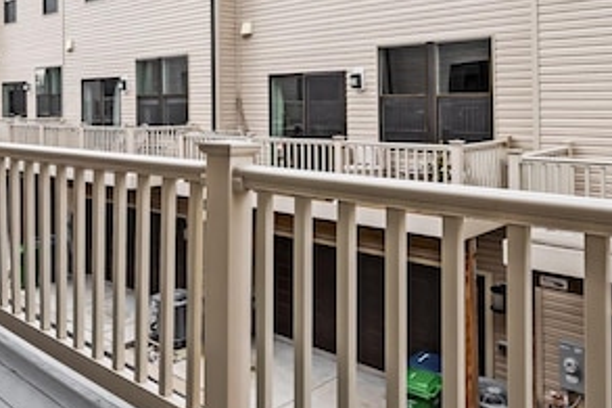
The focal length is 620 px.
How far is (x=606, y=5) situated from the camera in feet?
22.0

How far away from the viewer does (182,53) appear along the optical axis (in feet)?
34.2

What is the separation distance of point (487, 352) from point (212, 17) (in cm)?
616

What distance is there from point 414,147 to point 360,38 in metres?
2.51

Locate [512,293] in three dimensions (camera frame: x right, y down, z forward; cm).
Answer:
(42, 17, 147)

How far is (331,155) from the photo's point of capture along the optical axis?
324 inches

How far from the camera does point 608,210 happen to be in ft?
4.37

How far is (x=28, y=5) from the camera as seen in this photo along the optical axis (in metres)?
13.6

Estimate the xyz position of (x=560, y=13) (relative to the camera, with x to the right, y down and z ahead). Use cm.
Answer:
(259, -203, 695)

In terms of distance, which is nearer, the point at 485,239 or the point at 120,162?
the point at 120,162

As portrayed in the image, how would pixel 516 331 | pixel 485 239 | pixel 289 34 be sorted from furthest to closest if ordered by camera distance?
pixel 289 34, pixel 485 239, pixel 516 331

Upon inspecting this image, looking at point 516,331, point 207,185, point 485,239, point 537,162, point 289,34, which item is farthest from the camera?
point 289,34

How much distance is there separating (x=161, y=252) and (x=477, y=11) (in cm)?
660

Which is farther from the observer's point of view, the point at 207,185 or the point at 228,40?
the point at 228,40

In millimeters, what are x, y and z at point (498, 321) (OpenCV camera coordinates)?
(2015, 1216, 7743)

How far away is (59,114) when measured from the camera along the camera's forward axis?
13146 mm

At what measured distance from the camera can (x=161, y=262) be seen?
2.13m

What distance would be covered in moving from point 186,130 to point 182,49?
1.63m

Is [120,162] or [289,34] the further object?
[289,34]

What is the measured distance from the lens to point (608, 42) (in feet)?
22.1

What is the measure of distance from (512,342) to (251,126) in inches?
347

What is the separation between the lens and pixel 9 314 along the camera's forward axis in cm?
290

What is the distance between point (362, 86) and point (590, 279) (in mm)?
7543
